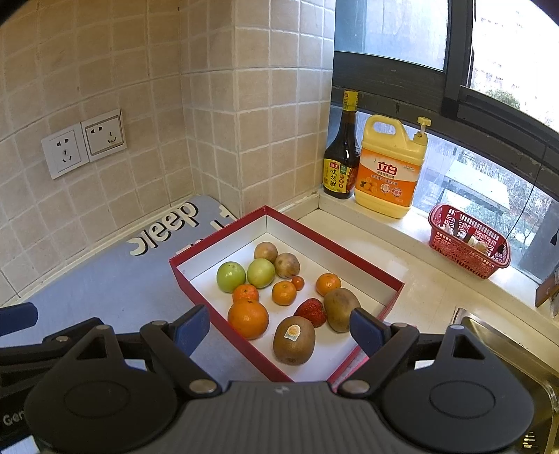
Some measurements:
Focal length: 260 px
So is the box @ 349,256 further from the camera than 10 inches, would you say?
yes
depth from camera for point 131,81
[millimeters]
390 millimeters
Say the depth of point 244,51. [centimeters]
34.2 centimeters
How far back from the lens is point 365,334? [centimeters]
10.3 centimeters
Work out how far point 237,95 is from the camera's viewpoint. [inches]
15.1 inches
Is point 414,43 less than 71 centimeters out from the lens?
yes
